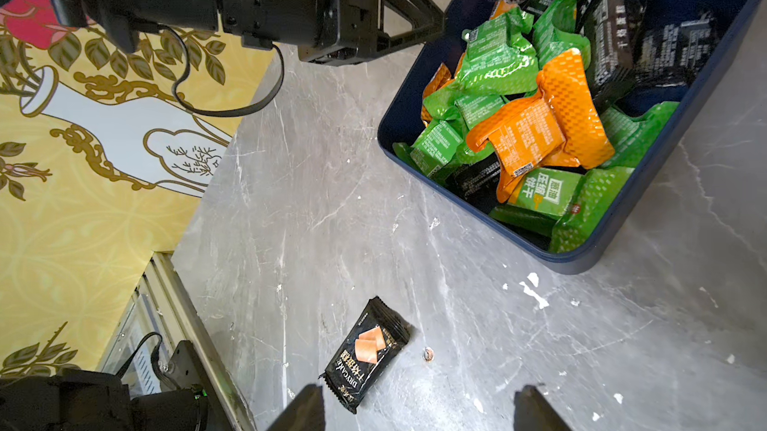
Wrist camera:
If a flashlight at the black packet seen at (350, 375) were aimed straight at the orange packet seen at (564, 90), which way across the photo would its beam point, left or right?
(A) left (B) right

(B)

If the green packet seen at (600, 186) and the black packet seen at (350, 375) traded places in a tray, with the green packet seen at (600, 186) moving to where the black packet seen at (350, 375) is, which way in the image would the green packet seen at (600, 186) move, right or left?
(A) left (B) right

(A)

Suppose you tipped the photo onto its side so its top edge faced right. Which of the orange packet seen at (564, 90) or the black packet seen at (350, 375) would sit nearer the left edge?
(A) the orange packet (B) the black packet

(B)

